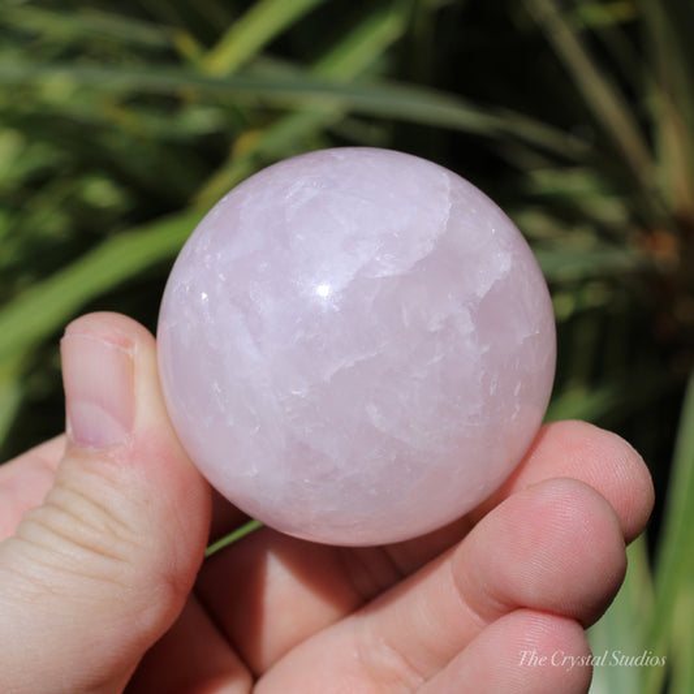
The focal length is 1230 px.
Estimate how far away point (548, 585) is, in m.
0.166
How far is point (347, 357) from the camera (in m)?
0.161
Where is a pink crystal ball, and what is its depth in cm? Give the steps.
Position in the image: (357, 347)
Edge pixels: (197, 229), (513, 464)
Span in pixels = sqrt((513 - 197)**2 + (464 - 229)**2) = 394 px
Real span ~ 5.3 cm
Depth = focal length * real span / span in pixels = 1230 * 5.3 / 394 = 16.5 cm
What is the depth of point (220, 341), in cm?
16.5
